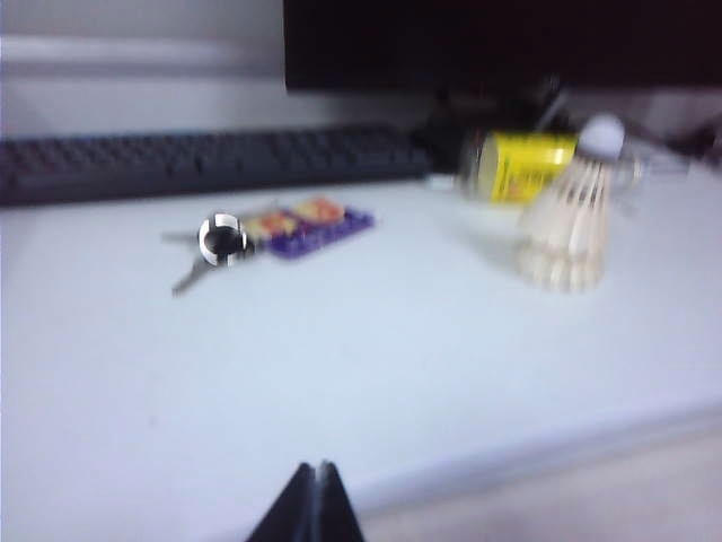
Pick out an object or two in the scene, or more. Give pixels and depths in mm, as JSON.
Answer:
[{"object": "stacked balls", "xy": [569, 221], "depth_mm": 344}, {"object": "dark keyboard", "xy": [202, 164], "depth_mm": 457}, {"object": "bottle", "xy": [521, 166], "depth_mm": 460}, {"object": "keys", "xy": [213, 246], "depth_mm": 362}]

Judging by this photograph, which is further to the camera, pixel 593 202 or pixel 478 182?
pixel 478 182

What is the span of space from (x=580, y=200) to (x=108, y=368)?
299mm

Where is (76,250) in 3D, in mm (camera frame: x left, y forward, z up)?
(209, 365, 16)

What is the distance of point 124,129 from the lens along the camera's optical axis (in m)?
0.55

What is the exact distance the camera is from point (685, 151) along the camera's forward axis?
69.9cm

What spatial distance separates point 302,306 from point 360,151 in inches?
9.32

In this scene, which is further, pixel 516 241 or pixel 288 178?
pixel 288 178

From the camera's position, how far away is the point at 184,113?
1.831 ft

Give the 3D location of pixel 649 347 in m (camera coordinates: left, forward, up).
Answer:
(-0.167, 0.309, -0.045)

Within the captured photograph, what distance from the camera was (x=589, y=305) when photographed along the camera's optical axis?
34.5cm

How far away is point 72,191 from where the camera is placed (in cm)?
41.9

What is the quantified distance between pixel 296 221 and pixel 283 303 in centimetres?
11.0

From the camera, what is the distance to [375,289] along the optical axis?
0.34 m

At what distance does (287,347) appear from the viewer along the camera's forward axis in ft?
0.95

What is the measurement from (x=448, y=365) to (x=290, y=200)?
0.24 meters

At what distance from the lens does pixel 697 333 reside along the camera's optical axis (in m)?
0.32

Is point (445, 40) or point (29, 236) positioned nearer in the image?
point (29, 236)
